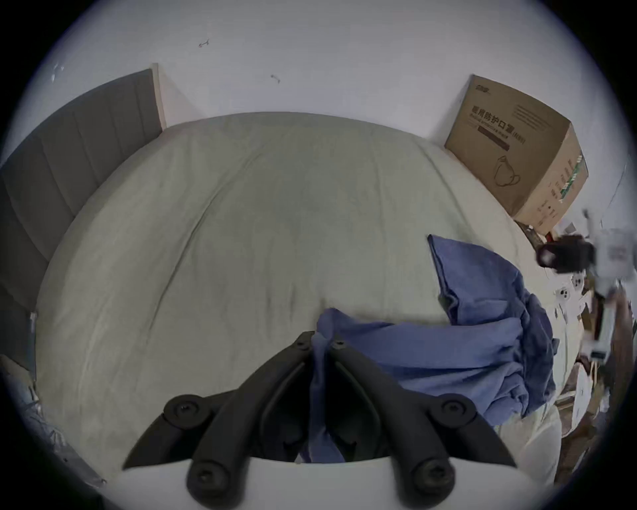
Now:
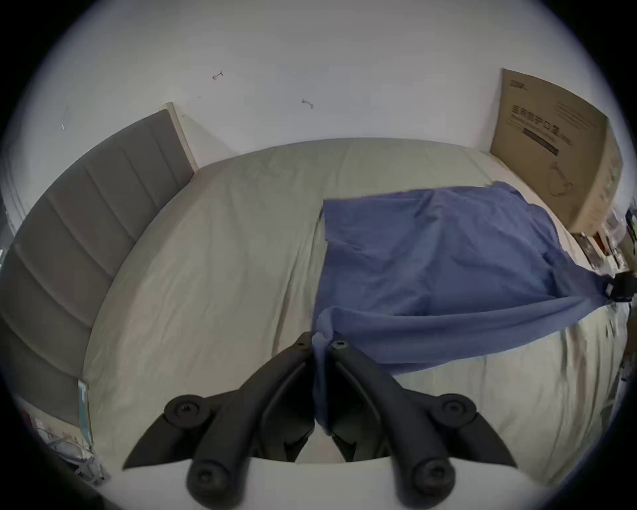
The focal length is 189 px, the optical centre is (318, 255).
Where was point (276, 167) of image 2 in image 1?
[234, 127]
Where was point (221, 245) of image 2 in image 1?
[171, 177]
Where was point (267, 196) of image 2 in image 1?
[219, 145]
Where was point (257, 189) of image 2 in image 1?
[212, 141]
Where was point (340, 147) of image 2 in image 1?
[296, 118]
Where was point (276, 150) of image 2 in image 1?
[239, 116]
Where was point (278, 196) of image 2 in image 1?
[228, 146]
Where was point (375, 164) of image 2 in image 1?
[321, 132]
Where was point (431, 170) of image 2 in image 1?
[372, 143]
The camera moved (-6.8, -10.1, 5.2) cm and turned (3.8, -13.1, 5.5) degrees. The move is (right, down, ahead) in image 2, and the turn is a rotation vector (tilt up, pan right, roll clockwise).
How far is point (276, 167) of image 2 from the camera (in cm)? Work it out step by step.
Same point in image 1: (234, 127)
Lens distortion: too large to triangulate
Depth by eye ~ 53.5 cm
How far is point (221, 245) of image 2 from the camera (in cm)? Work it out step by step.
Same point in image 1: (171, 177)
Lens distortion: too large to triangulate
Depth by eye ~ 33.0 cm
